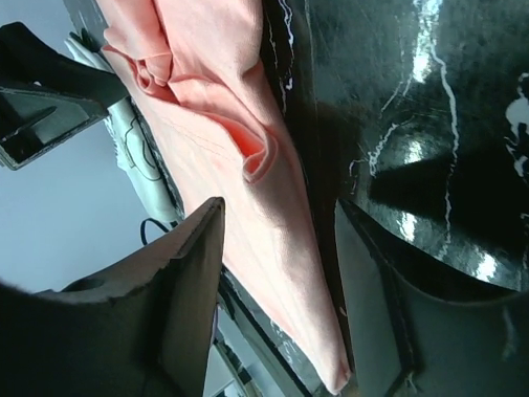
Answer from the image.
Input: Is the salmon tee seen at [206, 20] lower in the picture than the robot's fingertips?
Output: No.
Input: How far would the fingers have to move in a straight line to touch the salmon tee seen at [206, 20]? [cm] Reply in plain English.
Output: It measures 7.9 cm.
